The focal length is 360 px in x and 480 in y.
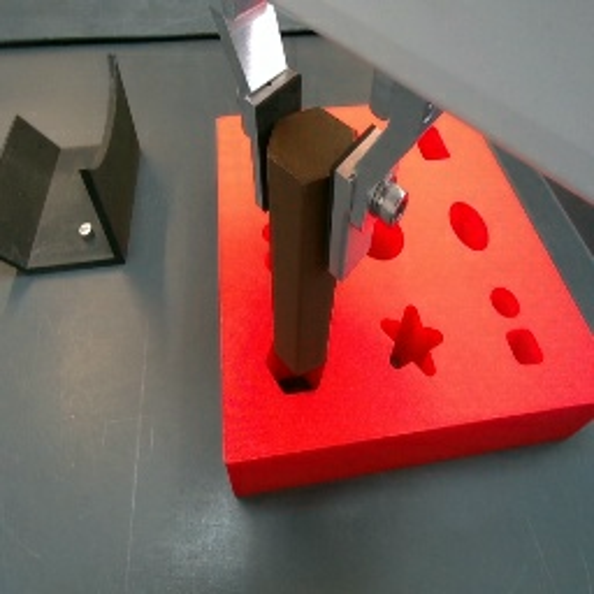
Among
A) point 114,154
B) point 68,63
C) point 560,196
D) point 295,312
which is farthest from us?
point 68,63

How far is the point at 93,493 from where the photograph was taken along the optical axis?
0.221 m

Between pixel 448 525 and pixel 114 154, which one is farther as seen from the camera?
pixel 114 154

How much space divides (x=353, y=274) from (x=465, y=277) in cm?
7.6

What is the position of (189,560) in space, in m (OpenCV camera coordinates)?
(-0.058, 0.114, 0.207)

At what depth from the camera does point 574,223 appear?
0.336 m

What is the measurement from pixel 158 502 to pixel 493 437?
0.676ft

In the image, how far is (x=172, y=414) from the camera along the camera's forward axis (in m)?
0.245

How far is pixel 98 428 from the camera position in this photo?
0.785 feet

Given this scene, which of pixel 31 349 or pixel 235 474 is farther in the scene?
pixel 31 349

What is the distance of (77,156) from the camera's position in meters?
0.353

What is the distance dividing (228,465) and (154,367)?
0.339 ft

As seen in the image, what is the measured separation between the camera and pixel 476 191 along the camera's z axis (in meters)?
0.281

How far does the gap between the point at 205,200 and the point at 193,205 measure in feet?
0.037

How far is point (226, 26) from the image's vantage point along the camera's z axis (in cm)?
11.3

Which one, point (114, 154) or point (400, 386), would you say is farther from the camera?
point (114, 154)

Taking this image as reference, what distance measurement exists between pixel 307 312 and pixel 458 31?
108 mm

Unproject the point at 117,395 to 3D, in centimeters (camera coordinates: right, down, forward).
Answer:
(-12.0, 5.2, 25.0)

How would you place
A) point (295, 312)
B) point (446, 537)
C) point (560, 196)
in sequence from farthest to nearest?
1. point (560, 196)
2. point (446, 537)
3. point (295, 312)

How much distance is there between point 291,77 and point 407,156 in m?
0.195

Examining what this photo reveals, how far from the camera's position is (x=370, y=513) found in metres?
0.221

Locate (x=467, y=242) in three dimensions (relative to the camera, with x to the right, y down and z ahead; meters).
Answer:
(0.141, -0.032, 0.287)

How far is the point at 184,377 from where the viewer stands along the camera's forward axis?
10.16 inches
